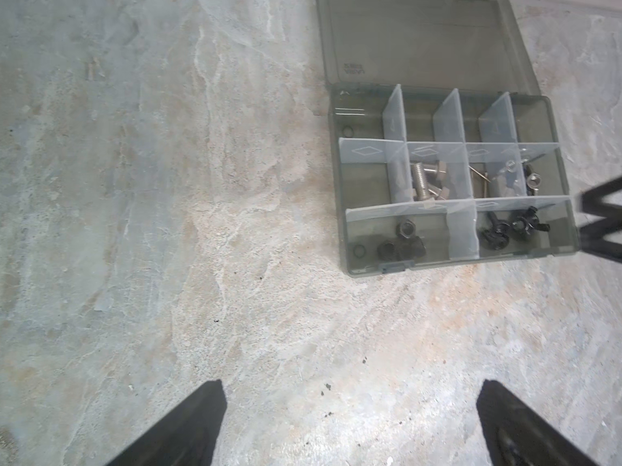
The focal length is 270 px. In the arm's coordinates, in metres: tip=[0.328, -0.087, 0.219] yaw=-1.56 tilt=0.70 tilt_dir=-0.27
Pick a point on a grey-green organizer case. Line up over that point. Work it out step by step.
Grey-green organizer case: at (436, 92)
Spot straight below the gripper: (303, 329)
Offset right in the image ≈ 0.147 m
Offset up in the image ≈ 0.257 m
Image right, in the arm's axes = (cos(yaw), sin(yaw)) = (cos(-1.56), sin(-1.56)) = (0.011, -1.000)
Image up, in the arm's axes = (-sin(yaw), cos(yaw)) = (1.000, 0.011)
Move = offset right × image right + offset up × image up = 0.147 × (0.011, -1.000) + 0.257 × (1.000, 0.011) = (0.259, -0.144) m
Target = tip + move = (0.328, -0.087) + (0.259, -0.144) = (0.587, -0.231) m
Distance to move = √(0.259² + (-0.144)²) = 0.296 m
Lined up already (within 0.02 m)? 0.296 ≥ 0.02, so no
